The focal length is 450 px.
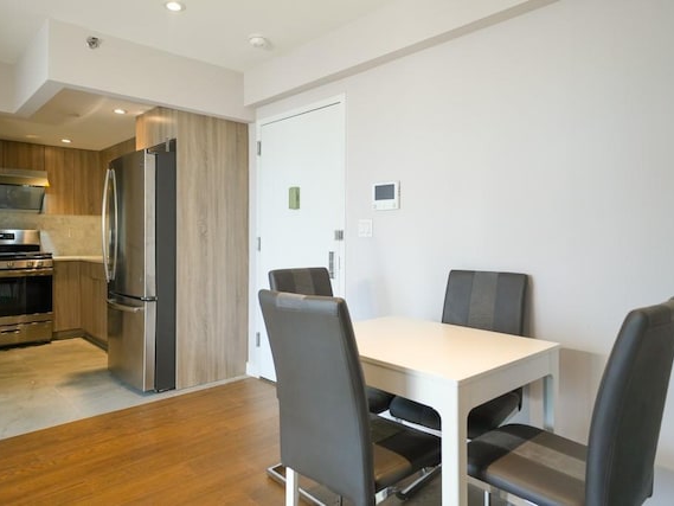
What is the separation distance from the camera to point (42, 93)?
2.98 m

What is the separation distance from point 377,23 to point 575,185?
1500mm

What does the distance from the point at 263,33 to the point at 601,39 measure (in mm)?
1985

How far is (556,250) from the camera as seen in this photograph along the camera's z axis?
211 cm

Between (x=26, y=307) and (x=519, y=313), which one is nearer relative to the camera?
(x=519, y=313)

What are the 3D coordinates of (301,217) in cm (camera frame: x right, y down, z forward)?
(-27, -27, 338)

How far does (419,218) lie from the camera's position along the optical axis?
2644mm

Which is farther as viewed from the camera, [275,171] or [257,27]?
[275,171]

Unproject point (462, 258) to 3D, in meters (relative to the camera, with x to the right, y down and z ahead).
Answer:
(0.68, 0.03, 2.45)

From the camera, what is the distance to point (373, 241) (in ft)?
9.51

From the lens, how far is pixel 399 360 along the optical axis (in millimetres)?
1549

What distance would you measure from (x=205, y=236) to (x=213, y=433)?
5.11 ft

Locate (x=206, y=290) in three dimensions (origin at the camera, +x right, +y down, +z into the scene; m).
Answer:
(-1.07, 0.31, 3.63)

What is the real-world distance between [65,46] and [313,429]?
111 inches

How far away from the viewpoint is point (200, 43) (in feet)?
10.2

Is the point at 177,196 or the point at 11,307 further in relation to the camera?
the point at 11,307

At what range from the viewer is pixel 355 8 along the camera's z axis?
2.66 m

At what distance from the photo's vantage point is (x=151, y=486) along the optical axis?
6.99 ft

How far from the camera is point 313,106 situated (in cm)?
327

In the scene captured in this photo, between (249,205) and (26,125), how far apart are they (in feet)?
8.12

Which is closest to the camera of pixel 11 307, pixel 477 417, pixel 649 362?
pixel 649 362

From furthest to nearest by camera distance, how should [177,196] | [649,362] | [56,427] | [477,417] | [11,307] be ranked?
1. [11,307]
2. [177,196]
3. [56,427]
4. [477,417]
5. [649,362]

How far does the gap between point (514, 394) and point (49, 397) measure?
10.5 ft
